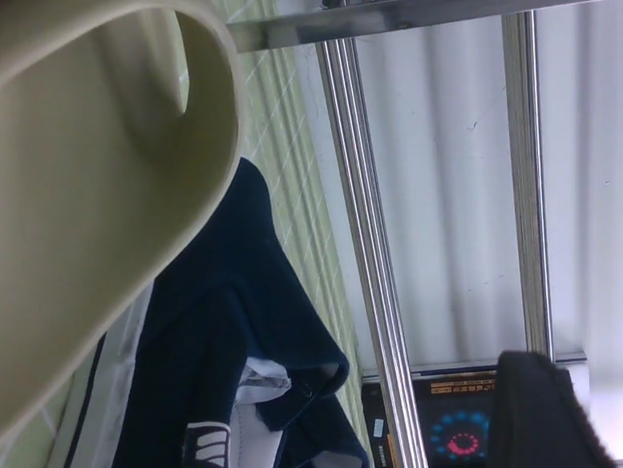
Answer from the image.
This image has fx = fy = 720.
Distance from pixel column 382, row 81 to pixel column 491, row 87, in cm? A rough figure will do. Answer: About 13 cm.
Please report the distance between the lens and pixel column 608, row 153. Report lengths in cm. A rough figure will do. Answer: About 88 cm.
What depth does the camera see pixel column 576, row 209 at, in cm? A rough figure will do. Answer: About 92 cm.
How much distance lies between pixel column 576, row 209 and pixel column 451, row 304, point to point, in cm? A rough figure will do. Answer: About 21 cm.
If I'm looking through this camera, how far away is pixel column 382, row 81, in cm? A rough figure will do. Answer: About 88 cm.
